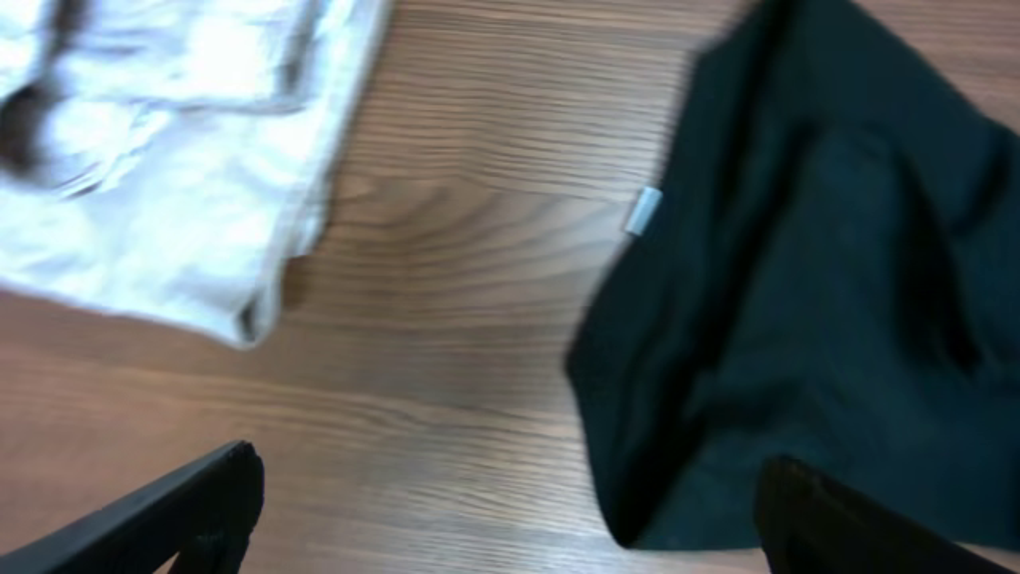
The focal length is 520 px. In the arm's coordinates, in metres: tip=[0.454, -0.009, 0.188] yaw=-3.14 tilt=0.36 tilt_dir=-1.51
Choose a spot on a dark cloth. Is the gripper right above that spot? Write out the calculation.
Dark cloth: at (799, 332)
Going straight down, the gripper lands at: (517, 315)
Gap right in the image ~ 0.152 m
Gap up in the image ~ -0.006 m
Image right, in the arm's axes = (cos(yaw), sin(yaw)) = (cos(-3.14), sin(-3.14)) = (-1.000, -0.002)
Image up, in the arm's axes = (-sin(yaw), cos(yaw)) = (0.002, -1.000)
Move = gap right * image right + gap up * image up = 0.152 * (-1.000, -0.002) + (-0.006) * (0.002, -1.000) = (-0.152, 0.006) m
New position = tip + move = (0.454, -0.009) + (-0.152, 0.006) = (0.302, -0.003) m
Distance to move = sqrt((-0.152)**2 + 0.006**2) = 0.152 m
Lined up (within 0.02 m)? 0.152 >= 0.02, so no
